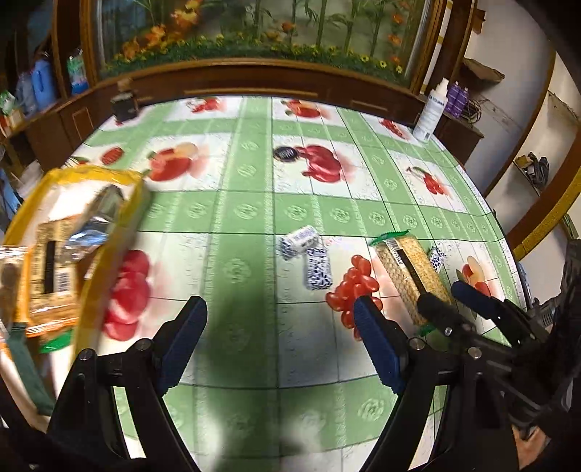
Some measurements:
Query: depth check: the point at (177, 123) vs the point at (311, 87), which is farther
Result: the point at (311, 87)
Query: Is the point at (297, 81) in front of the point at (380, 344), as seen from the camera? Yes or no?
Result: no
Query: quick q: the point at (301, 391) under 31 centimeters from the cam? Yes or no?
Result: yes
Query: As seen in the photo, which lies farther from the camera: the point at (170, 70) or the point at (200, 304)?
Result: the point at (170, 70)
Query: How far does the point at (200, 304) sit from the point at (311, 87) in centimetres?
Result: 115.1 centimeters
